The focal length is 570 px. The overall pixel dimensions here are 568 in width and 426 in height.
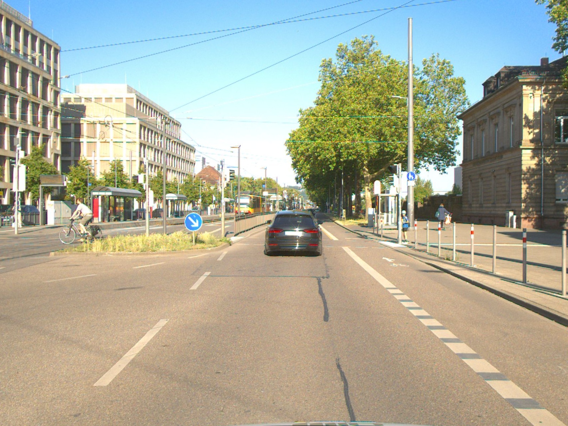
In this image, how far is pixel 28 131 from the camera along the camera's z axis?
7564 centimetres

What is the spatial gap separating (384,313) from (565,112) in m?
35.7

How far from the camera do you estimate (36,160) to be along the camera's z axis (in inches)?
2563

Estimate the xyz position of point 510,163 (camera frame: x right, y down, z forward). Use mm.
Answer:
(16369, -3430, 40724)

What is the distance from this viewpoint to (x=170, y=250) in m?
18.4

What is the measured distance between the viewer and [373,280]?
12.7 metres

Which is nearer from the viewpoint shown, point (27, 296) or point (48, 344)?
point (48, 344)

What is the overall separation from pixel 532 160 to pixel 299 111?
3241cm

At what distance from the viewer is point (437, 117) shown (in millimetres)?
53944

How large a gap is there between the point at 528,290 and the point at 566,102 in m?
32.2

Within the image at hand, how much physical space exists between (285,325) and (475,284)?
614cm

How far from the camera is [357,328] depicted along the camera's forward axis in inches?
296

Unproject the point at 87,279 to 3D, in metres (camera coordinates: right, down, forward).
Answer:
(-4.19, 1.36, 12.44)

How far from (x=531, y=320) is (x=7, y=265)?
12559 mm

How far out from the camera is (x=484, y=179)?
155 feet

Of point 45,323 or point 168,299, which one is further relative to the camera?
point 168,299

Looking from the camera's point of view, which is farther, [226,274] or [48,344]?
[226,274]

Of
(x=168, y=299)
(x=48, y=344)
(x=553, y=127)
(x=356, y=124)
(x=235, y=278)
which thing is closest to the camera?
(x=48, y=344)

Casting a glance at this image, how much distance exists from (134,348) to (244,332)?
1.41 m

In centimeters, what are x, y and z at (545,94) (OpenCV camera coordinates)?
(1782, -767, 3837)

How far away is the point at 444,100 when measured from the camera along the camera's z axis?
56.3 metres

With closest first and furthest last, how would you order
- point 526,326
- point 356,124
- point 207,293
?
point 526,326
point 207,293
point 356,124

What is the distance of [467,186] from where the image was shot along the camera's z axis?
52.2 meters
